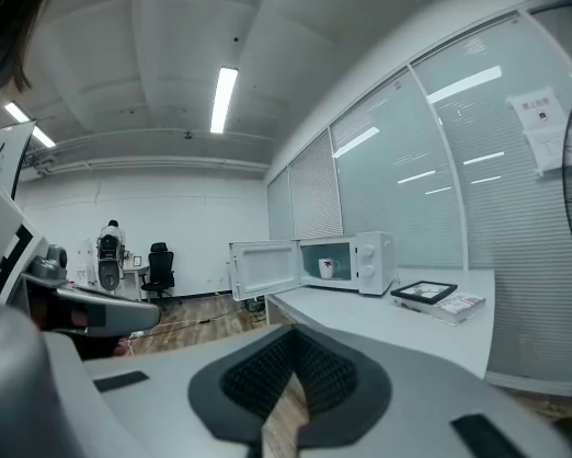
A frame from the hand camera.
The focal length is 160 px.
Input: Under 0.5 metres from the camera, the cup at pixel (327, 267)?
Output: no
Input: how much further back is the surface at (225, 284) compared to the surface at (401, 103)
(in m)
Output: roughly 2.15 metres
Input: How much distance separates the camera from the surface at (203, 163)? (in m)
Output: roughly 3.01 metres
Input: What's the depth to the surface at (198, 150)? (in m)
Output: roughly 3.11 metres
